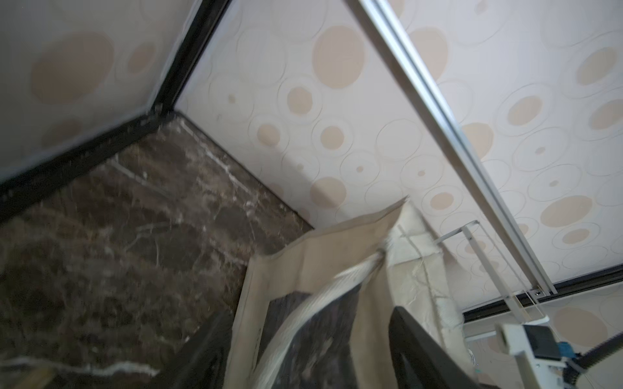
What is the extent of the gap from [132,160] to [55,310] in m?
0.21

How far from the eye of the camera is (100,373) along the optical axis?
222mm

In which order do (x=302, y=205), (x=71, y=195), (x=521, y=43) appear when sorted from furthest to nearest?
(x=302, y=205), (x=521, y=43), (x=71, y=195)

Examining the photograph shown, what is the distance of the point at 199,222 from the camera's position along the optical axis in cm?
38.9

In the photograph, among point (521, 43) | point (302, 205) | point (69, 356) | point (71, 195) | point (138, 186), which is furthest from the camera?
point (302, 205)

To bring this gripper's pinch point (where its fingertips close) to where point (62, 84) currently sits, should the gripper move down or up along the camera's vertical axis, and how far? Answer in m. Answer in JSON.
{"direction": "up", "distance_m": 0.176}

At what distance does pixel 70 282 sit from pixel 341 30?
0.53 m

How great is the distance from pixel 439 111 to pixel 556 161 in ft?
1.08

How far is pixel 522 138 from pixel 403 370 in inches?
24.75

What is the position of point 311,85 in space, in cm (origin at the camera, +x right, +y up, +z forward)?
(0.7, 22.3, 47.2)

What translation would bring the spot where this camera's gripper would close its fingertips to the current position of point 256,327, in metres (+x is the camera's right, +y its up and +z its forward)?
(-0.080, -0.143, 0.246)

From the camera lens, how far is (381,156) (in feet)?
1.81

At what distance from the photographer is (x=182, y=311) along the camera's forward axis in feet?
0.99

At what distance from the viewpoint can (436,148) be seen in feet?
1.73

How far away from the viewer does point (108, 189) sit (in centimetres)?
31.1

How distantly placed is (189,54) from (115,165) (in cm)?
24.3

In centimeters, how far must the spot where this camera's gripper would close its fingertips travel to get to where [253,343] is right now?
29.5

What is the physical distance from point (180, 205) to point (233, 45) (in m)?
0.32

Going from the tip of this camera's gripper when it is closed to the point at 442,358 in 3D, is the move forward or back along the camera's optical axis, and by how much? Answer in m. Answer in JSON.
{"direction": "back", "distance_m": 0.028}

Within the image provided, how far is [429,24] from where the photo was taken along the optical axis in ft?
1.29

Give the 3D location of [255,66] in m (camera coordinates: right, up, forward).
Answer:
(-0.112, 0.254, 0.461)

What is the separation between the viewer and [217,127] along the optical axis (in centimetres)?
54.0

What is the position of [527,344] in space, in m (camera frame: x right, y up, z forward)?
(0.245, -0.156, 0.243)

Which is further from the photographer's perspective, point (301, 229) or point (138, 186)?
point (301, 229)

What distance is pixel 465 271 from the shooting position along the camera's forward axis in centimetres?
75.6

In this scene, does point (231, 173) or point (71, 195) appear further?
point (231, 173)

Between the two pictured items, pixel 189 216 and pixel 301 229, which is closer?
pixel 189 216
